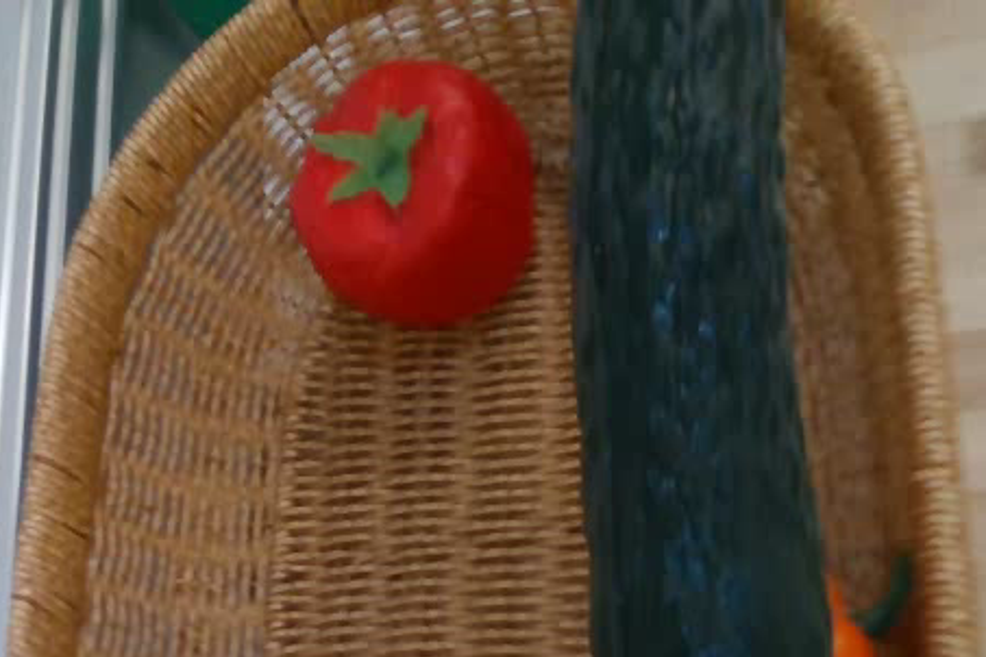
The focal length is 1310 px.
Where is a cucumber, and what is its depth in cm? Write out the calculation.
Position in the image: (691, 481)
Edges: (587, 488), (808, 468)
Size in pixels = sqrt((808 - 587)^2 + (488 - 468)^2) = 222 px
Actual size ≈ 2.7 cm
Depth = focal length * actual size / size in pixels = 1310 * 2.7 / 222 = 15.9 cm
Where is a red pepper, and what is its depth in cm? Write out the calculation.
Position in the image: (418, 190)
Edges: (406, 322), (416, 59)
Size in pixels = sqrt((416 - 406)^2 + (322 - 59)^2) = 263 px
Actual size ≈ 7.7 cm
Depth = focal length * actual size / size in pixels = 1310 * 7.7 / 263 = 38.4 cm
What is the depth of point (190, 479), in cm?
43.3
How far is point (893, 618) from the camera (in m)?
0.301
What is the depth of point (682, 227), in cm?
15.7
